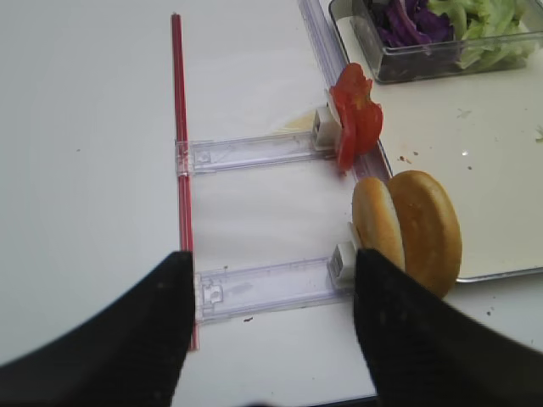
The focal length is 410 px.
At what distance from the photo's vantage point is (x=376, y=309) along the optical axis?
99 millimetres

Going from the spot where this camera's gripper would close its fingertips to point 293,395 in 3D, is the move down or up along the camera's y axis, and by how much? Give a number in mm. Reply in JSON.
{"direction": "down", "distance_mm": 121}

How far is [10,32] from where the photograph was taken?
50.4 centimetres

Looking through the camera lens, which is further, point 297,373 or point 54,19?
point 54,19

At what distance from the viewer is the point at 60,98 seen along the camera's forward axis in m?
0.446

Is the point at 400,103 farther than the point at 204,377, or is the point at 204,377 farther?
the point at 400,103

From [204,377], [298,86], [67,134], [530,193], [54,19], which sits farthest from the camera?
[54,19]

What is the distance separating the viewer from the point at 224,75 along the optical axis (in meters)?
0.466

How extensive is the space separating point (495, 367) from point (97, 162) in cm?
39.8

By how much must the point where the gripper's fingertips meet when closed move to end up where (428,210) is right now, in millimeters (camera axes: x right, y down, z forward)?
(102, -10, 153)

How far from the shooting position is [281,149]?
1.345ft

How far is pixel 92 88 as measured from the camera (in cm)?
45.4

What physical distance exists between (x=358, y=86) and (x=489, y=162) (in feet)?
0.481

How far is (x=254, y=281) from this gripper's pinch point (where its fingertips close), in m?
0.223

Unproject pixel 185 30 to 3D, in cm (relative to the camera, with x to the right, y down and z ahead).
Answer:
(-10.6, -18.7, 50.7)

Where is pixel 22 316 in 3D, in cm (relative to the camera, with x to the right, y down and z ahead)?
(-19.3, 10.2, 32.3)

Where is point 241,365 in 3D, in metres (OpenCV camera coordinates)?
(-0.023, 0.132, 0.305)

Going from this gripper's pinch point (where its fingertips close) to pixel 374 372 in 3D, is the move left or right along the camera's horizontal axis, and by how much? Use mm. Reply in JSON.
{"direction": "right", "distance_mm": 24}

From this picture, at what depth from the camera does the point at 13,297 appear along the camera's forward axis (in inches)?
13.02

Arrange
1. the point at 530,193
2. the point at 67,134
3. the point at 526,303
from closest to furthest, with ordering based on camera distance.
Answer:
the point at 526,303, the point at 530,193, the point at 67,134

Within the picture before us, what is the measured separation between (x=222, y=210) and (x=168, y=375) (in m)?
0.278

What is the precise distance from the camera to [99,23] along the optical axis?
0.514 m

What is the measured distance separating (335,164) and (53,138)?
280 mm

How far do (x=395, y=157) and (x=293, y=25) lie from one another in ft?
0.726

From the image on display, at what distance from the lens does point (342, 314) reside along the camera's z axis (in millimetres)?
324

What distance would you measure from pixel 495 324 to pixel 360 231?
13.2 cm
